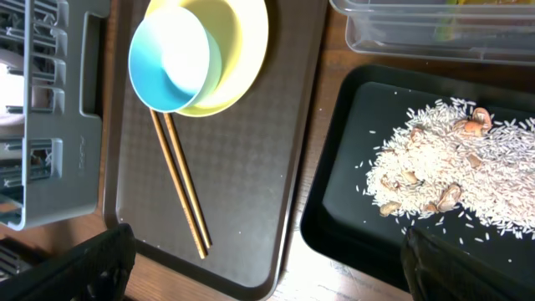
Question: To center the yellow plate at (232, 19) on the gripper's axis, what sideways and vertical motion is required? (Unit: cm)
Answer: 4.1 cm to the left, 7.8 cm up.

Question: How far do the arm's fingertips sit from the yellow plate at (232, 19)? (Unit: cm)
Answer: Around 30.0 cm.

